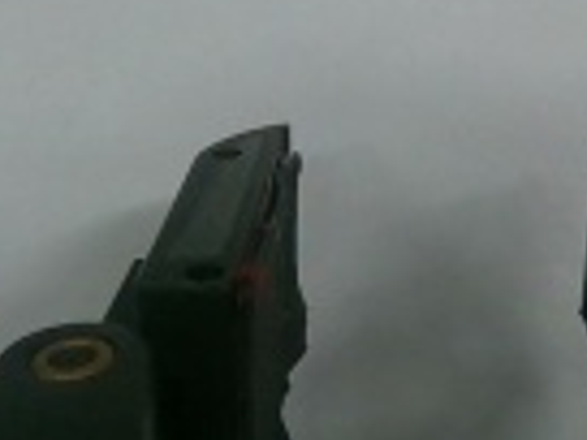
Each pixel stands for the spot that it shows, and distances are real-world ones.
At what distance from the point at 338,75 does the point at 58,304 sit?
51 millimetres

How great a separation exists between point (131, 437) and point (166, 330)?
0.012 metres

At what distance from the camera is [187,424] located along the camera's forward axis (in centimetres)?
7.6

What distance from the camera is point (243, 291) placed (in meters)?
0.075

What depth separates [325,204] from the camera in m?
0.130

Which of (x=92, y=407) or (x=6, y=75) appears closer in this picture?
(x=92, y=407)

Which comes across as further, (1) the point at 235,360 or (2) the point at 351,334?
(2) the point at 351,334

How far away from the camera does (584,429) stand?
0.116m

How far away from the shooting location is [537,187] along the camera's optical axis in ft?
0.425

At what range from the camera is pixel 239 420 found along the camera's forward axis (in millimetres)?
76

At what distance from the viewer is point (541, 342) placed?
12.1 cm

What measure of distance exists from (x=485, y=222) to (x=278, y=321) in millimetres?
50

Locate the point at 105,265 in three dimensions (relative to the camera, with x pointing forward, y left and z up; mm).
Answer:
(128, 25, -6)

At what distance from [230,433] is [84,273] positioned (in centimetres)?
5.7

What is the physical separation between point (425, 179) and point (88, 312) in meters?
0.049

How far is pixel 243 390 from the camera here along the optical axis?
0.075 m

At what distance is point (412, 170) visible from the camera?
0.432 feet

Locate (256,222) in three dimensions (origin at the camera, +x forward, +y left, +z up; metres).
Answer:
(0.084, 0.003, 0.000)

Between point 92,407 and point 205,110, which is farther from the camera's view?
point 205,110

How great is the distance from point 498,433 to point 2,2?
9.7 cm

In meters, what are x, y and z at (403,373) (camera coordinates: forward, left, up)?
(0.120, -0.014, -0.020)
